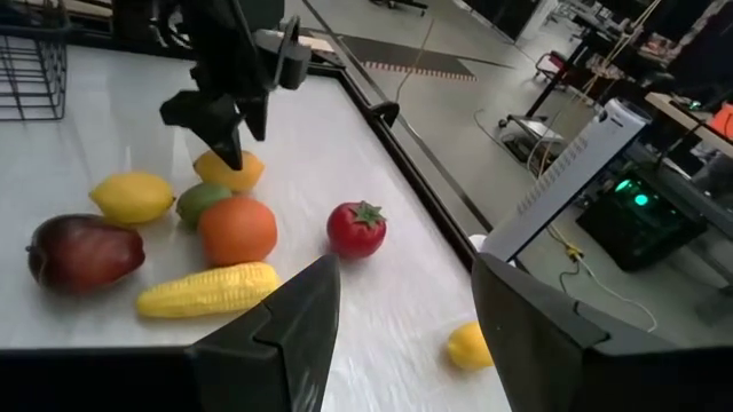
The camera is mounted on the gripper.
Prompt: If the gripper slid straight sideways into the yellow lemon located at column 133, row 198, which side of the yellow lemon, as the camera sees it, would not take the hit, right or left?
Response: left

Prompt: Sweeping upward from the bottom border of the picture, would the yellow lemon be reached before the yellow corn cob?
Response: no

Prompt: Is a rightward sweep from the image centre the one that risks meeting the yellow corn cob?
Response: no

